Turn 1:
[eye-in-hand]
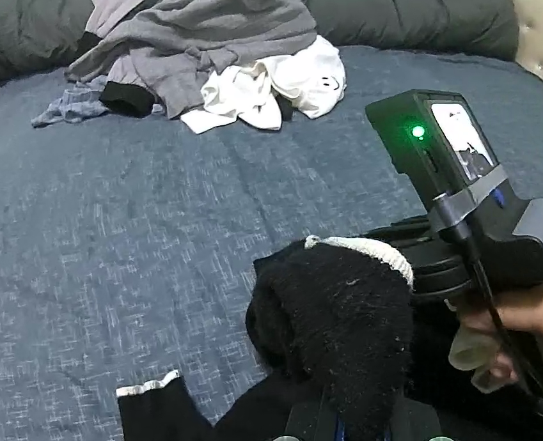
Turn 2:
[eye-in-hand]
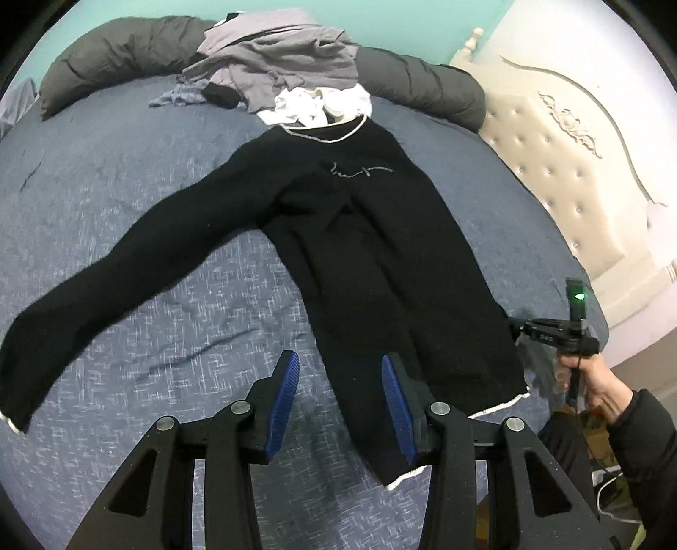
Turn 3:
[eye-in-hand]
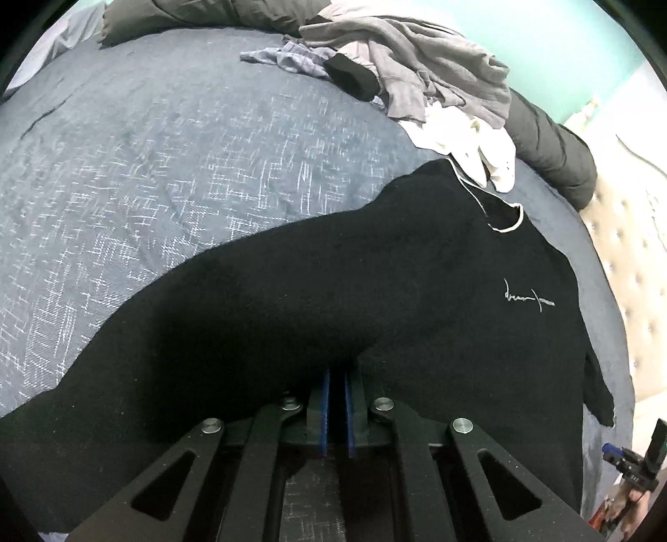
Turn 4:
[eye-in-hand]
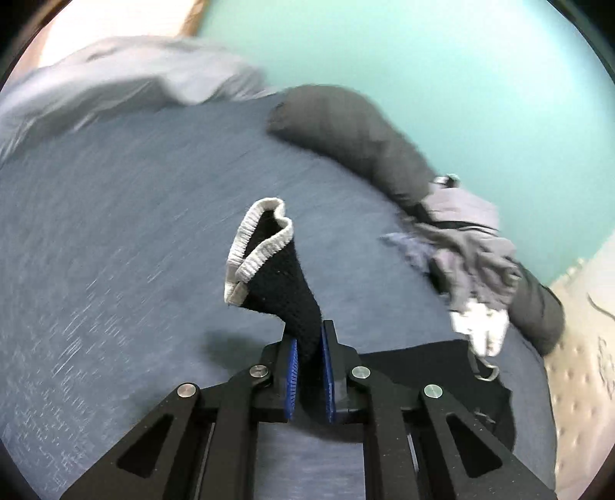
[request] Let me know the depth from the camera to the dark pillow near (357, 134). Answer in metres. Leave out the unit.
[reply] 0.610
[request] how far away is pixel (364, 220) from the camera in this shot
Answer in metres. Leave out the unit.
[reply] 0.566
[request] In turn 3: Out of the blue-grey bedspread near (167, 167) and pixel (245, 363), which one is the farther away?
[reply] blue-grey bedspread near (167, 167)
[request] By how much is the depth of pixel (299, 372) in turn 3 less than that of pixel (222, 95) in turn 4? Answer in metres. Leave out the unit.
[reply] 0.564
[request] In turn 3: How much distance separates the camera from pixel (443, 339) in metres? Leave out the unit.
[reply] 0.155
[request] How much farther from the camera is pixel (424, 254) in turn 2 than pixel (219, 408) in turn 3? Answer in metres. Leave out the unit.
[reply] 0.273
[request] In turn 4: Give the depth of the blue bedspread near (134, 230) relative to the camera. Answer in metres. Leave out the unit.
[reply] 0.239
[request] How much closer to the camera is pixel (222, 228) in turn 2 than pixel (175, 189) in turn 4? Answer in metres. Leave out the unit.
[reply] 0.057
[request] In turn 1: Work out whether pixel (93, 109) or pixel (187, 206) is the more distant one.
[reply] pixel (93, 109)
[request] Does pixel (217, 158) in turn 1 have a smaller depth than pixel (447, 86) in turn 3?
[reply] Nope.
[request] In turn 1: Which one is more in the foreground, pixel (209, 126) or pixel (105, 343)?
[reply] pixel (105, 343)
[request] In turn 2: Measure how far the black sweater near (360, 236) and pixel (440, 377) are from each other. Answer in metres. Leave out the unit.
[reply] 0.196
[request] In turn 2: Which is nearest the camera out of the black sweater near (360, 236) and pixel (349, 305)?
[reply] pixel (349, 305)
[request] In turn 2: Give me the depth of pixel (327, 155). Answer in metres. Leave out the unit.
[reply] 0.406
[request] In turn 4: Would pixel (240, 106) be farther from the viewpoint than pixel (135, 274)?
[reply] Yep.
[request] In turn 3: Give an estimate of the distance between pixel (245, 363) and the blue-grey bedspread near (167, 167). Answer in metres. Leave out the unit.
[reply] 0.156
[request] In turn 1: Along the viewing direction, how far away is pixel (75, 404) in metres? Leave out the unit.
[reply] 0.274
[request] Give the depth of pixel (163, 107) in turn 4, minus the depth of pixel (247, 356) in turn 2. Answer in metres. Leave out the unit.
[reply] 0.220
